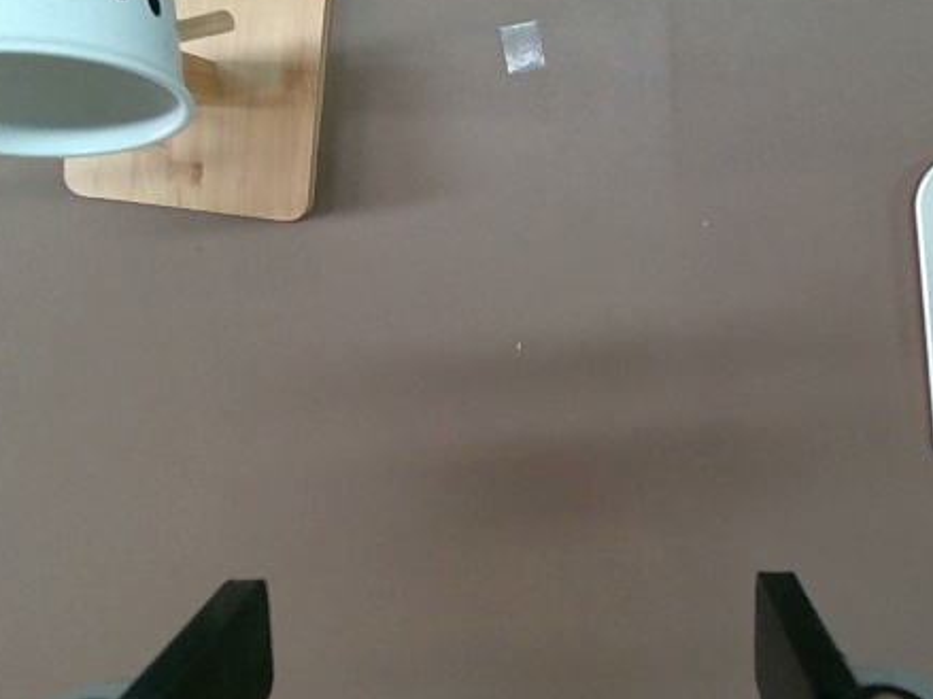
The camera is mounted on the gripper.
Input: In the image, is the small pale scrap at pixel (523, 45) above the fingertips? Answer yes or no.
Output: yes
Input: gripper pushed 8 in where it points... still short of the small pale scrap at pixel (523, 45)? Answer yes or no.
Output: yes
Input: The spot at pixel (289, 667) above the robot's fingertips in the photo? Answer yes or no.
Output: no
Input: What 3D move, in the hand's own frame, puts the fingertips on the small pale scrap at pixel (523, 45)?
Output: left by 0.8 in / up by 7.1 in / forward by 14.9 in
